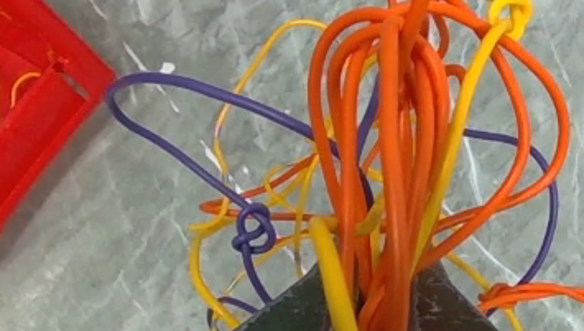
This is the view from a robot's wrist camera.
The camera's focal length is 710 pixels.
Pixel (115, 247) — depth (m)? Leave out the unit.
0.339

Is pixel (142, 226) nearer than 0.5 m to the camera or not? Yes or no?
Yes.

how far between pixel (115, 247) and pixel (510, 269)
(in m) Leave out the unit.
0.199

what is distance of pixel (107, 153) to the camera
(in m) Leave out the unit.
0.346

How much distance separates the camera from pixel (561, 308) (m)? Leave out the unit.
0.374

